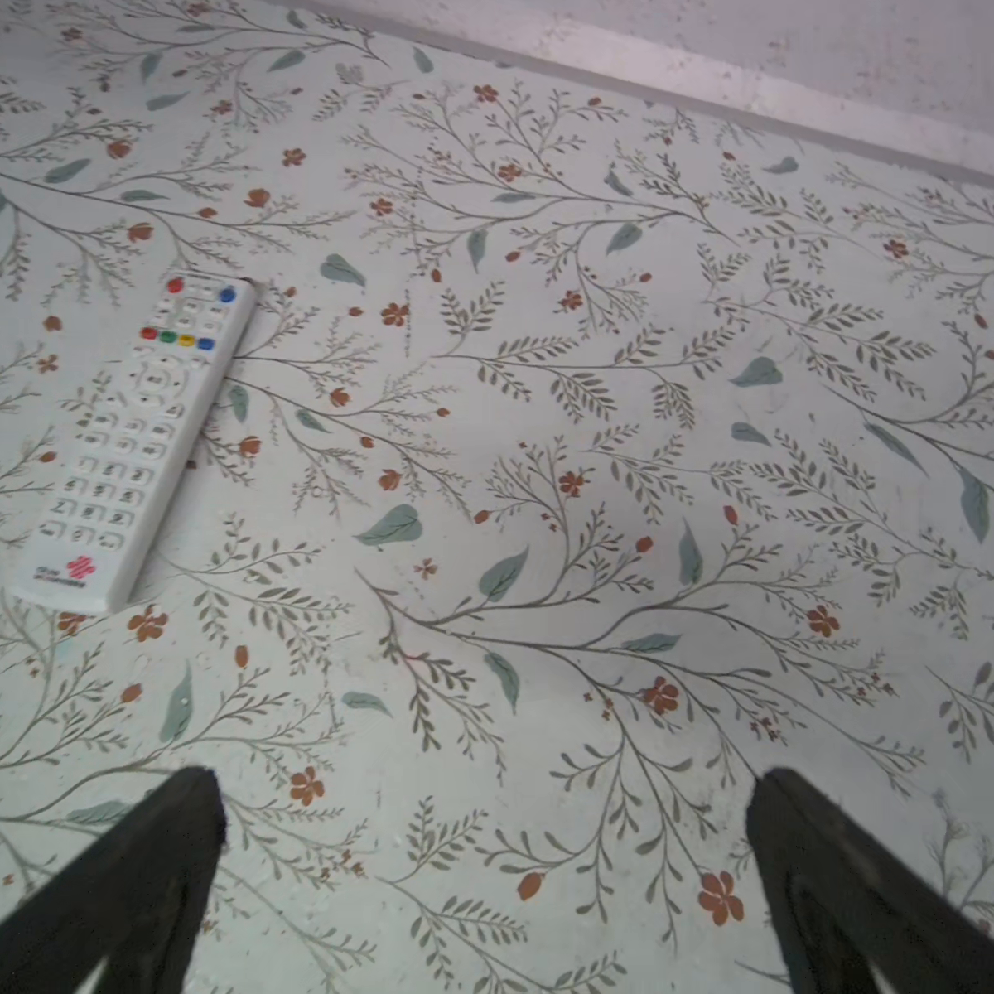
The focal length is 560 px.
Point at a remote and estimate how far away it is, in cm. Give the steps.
Pixel: (136, 440)
Edge pixels: (55, 609), (201, 276)
Apparent span = sqrt((201 - 55)^2 + (609 - 276)^2) = 364 px
True span ≈ 18.2 cm
Distance from the camera = focal length * true span / apparent span = 560 * 18.2 / 364 = 28.0 cm
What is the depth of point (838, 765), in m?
0.25
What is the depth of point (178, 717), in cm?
25.1
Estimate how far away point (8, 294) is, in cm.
33.1
